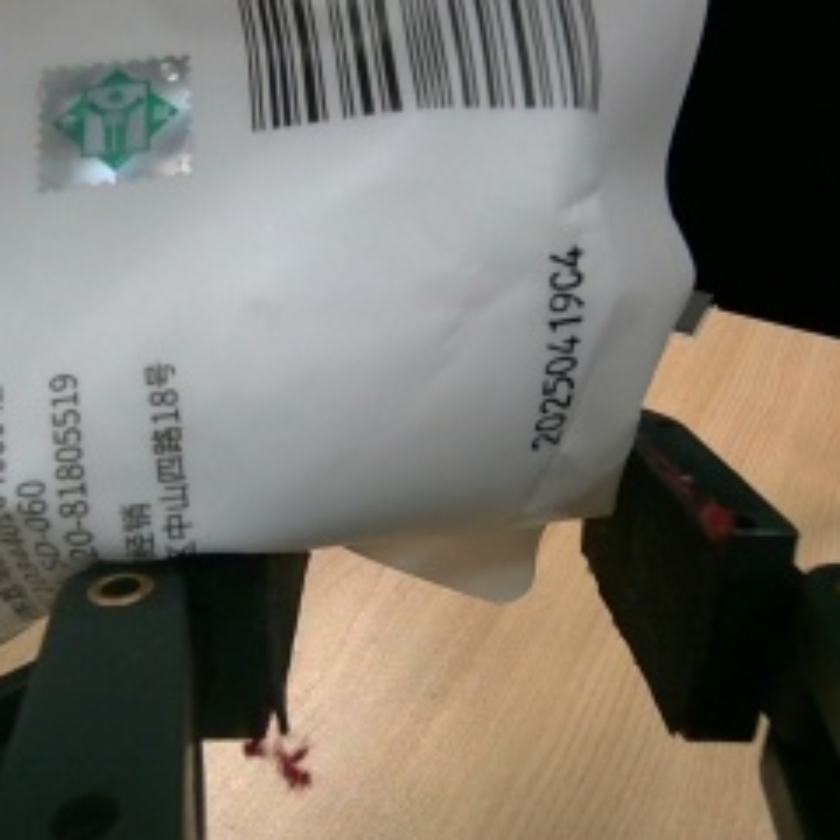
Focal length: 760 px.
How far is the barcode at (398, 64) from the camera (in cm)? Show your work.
Actual size ≈ 3.0 cm
Opposite edges: (250, 64), (596, 64)
Size in the image = 596 - 250 = 346 px
Distance from the camera = focal length · actual size / size in the image = 760 · 3.0 / 346 = 6.6 cm
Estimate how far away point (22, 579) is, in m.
0.066
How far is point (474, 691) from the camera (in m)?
0.204
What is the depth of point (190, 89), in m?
0.065
